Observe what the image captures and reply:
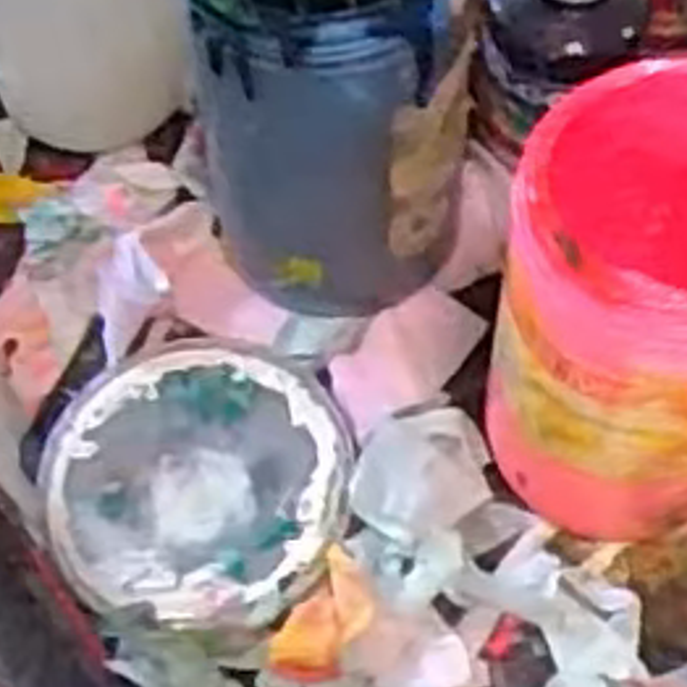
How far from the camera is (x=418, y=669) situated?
556mm

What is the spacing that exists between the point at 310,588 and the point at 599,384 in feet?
0.48

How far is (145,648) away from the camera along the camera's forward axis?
1.796 ft

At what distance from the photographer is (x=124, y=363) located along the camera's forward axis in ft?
2.02

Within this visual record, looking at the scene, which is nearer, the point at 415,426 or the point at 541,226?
the point at 541,226

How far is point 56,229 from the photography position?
64.6cm

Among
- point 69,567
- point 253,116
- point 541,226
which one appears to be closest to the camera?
point 541,226

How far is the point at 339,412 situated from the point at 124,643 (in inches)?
4.79

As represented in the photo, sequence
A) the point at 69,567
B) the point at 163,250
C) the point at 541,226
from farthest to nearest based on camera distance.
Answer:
the point at 163,250, the point at 69,567, the point at 541,226

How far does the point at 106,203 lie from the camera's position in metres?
0.65

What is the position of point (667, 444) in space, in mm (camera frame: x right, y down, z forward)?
(102, 32, 504)

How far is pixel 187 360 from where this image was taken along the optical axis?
61.4 cm

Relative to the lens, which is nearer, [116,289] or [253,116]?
[253,116]

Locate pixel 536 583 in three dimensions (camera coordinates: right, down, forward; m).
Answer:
(0.069, 0.086, 0.574)

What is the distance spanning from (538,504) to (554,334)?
0.12 m

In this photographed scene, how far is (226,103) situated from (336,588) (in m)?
0.17

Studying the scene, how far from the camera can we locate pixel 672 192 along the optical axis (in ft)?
1.71

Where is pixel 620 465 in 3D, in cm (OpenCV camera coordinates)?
(8.8, 3.9, 51.2)

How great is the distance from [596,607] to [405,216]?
0.15 metres

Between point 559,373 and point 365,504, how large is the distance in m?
0.12

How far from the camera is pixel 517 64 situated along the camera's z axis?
598 mm

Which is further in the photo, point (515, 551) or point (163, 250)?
point (163, 250)

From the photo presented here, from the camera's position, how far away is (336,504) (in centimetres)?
58.1
